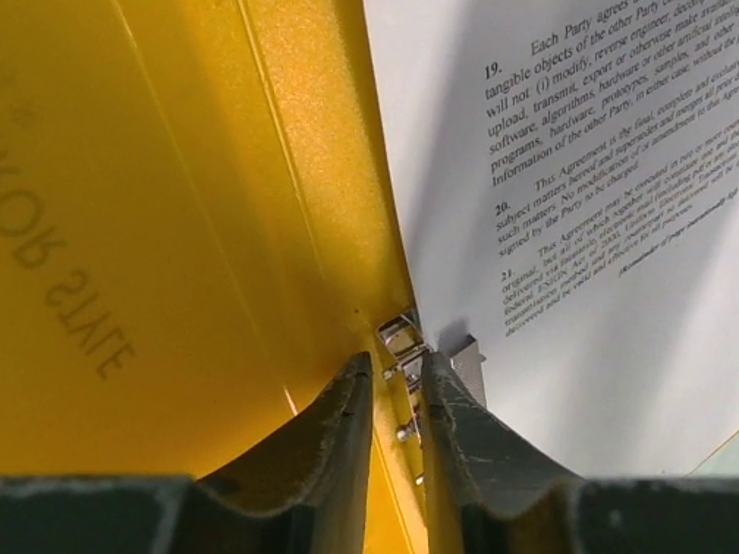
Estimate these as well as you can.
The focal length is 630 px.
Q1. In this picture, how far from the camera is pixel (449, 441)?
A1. It's roughly 9.1 centimetres from the lens.

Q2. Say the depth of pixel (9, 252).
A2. It's roughly 8.7 centimetres from the lens.

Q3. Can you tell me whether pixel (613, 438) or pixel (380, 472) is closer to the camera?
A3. The closer one is pixel (380, 472).

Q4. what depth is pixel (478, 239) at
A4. About 14.2 centimetres from the camera.

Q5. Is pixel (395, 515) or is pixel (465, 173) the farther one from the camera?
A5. Pixel (395, 515), it's more distant.

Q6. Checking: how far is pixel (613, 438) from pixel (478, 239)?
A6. My estimate is 15.6 centimetres.

